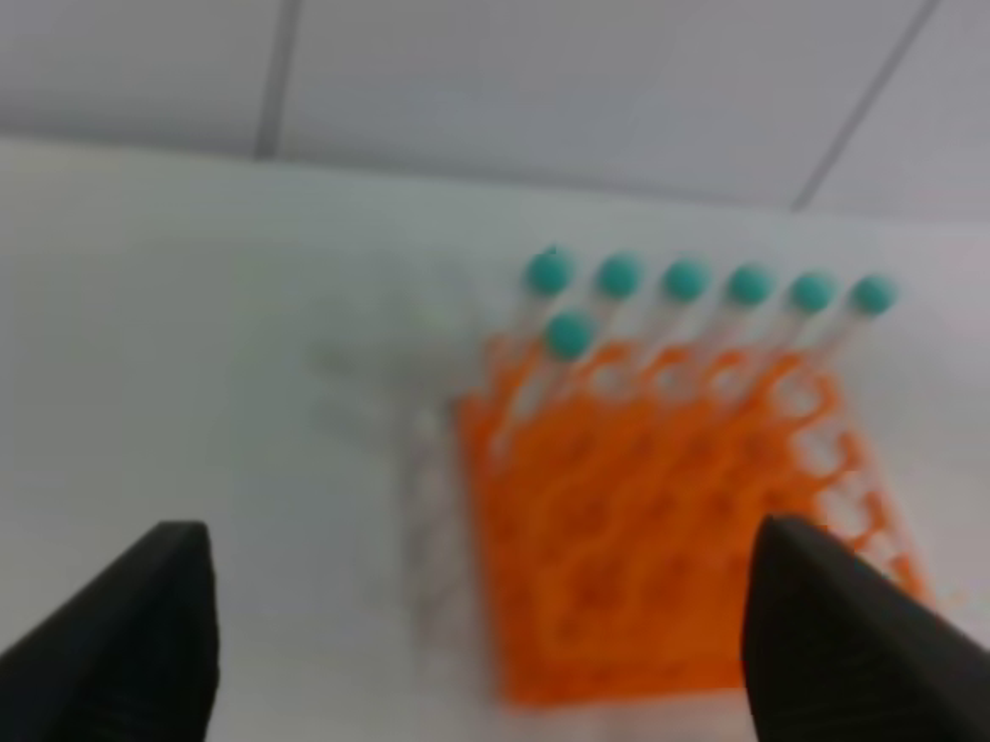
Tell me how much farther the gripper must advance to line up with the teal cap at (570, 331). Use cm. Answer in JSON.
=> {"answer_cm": 31.4}
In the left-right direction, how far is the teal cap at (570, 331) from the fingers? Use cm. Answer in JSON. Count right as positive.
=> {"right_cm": 4.9}
